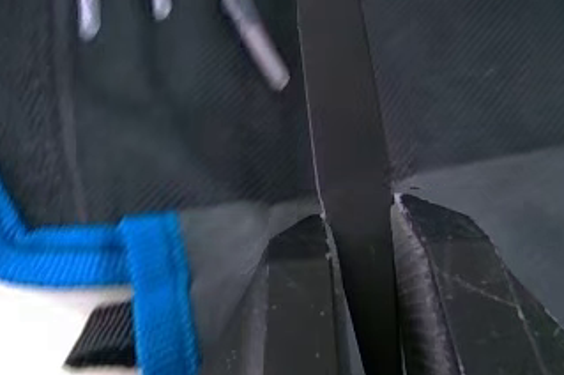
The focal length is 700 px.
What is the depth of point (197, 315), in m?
0.120
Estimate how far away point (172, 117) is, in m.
0.137
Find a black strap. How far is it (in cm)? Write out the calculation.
Location: (99, 340)
Opposite edges: (99, 306), (99, 367)
Apparent size = 367 − 306 = 61 px
Actual size ≈ 1.0 cm
Distance from the camera = focal length × actual size ÷ apparent size = 700 × 1.0 ÷ 61 = 11.5 cm
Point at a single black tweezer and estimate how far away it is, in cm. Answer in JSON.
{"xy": [333, 55], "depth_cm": 11.1}
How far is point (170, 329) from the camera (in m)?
0.118
